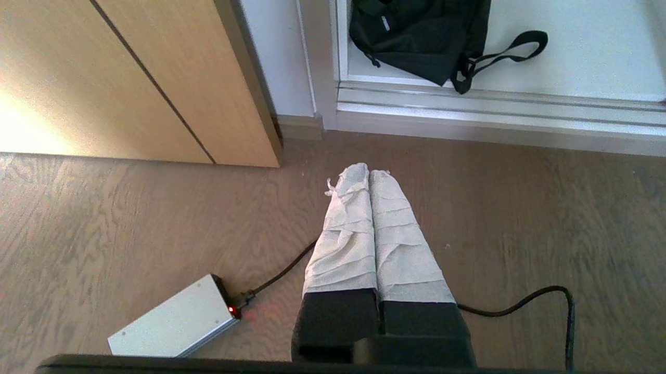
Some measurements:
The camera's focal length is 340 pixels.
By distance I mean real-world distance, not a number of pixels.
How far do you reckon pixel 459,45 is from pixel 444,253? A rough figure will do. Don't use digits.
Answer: four hundred fifty-seven millimetres
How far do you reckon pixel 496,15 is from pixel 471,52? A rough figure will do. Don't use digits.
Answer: one hundred sixty-seven millimetres
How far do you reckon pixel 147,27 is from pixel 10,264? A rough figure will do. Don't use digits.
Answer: six hundred fifty-seven millimetres
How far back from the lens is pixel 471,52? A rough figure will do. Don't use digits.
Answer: seven hundred seventy-nine millimetres
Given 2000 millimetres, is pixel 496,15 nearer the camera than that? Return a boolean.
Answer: true
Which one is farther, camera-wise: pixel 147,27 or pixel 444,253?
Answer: pixel 444,253
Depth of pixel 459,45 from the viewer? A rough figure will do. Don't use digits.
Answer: seven hundred forty-one millimetres
